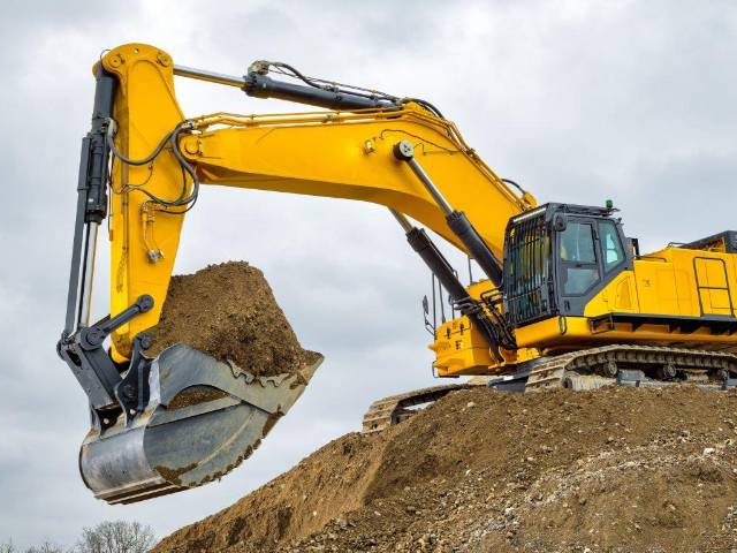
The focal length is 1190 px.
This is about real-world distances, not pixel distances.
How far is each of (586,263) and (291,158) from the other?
11.9 feet

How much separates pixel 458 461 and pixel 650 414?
6.20 ft

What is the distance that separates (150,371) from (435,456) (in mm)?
2814

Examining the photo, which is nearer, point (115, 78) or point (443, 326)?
point (115, 78)

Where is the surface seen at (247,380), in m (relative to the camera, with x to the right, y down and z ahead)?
(-0.98, 0.84, 9.71)

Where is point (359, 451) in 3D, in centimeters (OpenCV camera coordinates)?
(-9, 177, 1210)

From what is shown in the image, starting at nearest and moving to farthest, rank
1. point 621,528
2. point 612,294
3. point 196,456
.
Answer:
1. point 621,528
2. point 196,456
3. point 612,294

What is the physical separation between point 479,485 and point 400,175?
423 centimetres

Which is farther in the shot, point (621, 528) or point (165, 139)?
point (165, 139)

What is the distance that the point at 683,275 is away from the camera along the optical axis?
13874mm

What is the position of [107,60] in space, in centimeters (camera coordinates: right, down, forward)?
(-230, -191, 1065)

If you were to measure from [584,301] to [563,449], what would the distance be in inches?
119

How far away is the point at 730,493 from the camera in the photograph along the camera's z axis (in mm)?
8049

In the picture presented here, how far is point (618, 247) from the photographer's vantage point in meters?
13.5

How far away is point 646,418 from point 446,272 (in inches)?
161

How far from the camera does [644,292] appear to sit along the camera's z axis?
1347 centimetres

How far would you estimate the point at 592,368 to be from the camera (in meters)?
12.7

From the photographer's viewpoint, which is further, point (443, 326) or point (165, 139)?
point (443, 326)

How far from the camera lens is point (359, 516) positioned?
9.40 meters

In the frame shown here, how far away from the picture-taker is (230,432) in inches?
377

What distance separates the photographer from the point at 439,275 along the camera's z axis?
14428mm

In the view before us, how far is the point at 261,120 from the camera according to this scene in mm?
11596

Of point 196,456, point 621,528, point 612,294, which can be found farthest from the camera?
point 612,294
